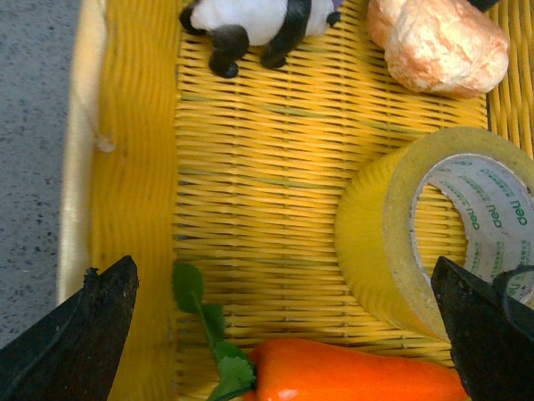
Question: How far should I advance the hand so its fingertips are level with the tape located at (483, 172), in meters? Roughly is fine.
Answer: The tape located at (483, 172) is 0.10 m ahead.

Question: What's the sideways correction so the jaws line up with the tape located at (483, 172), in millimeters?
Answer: Best guess: 119 mm right.

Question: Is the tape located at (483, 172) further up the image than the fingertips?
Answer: Yes.

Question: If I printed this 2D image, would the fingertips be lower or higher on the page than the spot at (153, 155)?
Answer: The fingertips are lower in the 2D image.

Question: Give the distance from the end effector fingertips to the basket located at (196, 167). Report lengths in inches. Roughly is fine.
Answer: Distance is 4 in.

